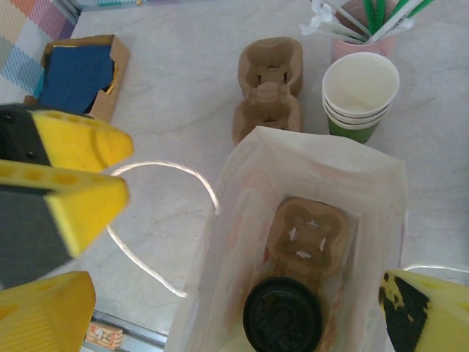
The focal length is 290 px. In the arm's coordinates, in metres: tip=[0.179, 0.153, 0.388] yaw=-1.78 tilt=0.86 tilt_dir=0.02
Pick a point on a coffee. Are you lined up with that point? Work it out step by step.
Coffee: at (282, 317)
Going straight down, the gripper lands at: (294, 288)
Offset right in the picture ≈ -0.015 m
Offset up in the picture ≈ -0.029 m
Picture right, in the arm's axes = (cos(yaw), sin(yaw)) = (cos(-1.78), sin(-1.78)) = (-0.208, -0.978)
Picture up, in the arm's axes = (-sin(yaw), cos(yaw)) = (0.978, -0.208)
Move = offset right × picture right + offset up × picture up = -0.015 × (-0.208, -0.978) + (-0.029) × (0.978, -0.208) = (-0.025, 0.021) m
New position = tip + move = (0.179, 0.153) + (-0.025, 0.021) = (0.154, 0.174) m
Length of the move = √((-0.025)² + 0.021²) = 0.033 m
Lined up (within 0.02 m)? 0.033 ≥ 0.02, so no
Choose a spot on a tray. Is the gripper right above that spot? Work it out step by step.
Tray: at (269, 88)
Going straight down, the gripper lands at: (294, 288)
Offset right in the picture ≈ -0.017 m
Offset up in the picture ≈ 0.298 m
Picture right, in the arm's axes = (cos(yaw), sin(yaw)) = (cos(-1.78), sin(-1.78)) = (-0.208, -0.978)
Picture up, in the arm's axes = (-sin(yaw), cos(yaw)) = (0.978, -0.208)
Move = offset right × picture right + offset up × picture up = -0.017 × (-0.208, -0.978) + 0.298 × (0.978, -0.208) = (0.295, -0.045) m
New position = tip + move = (0.179, 0.153) + (0.295, -0.045) = (0.474, 0.108) m
Length of the move = √(0.295² + (-0.045)²) = 0.298 m
Lined up (within 0.02 m)? 0.298 ≥ 0.02, so no
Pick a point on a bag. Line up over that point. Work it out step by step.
Bag: at (322, 161)
Going straight down, the gripper lands at: (294, 288)
Offset right in the picture ≈ 0.041 m
Offset up in the picture ≈ 0.103 m
Picture right, in the arm's axes = (cos(yaw), sin(yaw)) = (cos(-1.78), sin(-1.78)) = (-0.208, -0.978)
Picture up, in the arm's axes = (-sin(yaw), cos(yaw)) = (0.978, -0.208)
Move = offset right × picture right + offset up × picture up = 0.041 × (-0.208, -0.978) + 0.103 × (0.978, -0.208) = (0.092, -0.062) m
New position = tip + move = (0.179, 0.153) + (0.092, -0.062) = (0.271, 0.091) m
Length of the move = √(0.092² + (-0.062)²) = 0.111 m
Lined up before moving (within 0.02 m)? 0.111 ≥ 0.02, so no
